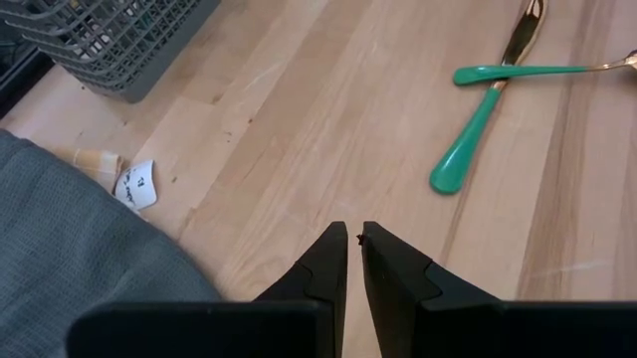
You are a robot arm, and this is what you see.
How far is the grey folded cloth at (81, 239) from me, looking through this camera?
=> Approx. 24.2 centimeters.
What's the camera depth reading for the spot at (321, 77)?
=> Approx. 31.1 centimeters.
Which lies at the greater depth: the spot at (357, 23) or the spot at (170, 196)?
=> The spot at (357, 23).
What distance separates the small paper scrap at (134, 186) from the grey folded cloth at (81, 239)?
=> Approx. 6.2 centimeters.
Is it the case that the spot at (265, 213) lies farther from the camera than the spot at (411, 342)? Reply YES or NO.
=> YES.
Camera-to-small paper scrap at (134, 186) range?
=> Approx. 28.7 centimeters.
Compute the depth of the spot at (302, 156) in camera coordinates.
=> Approx. 27.5 centimeters.
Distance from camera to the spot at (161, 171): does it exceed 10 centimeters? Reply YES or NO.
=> YES.
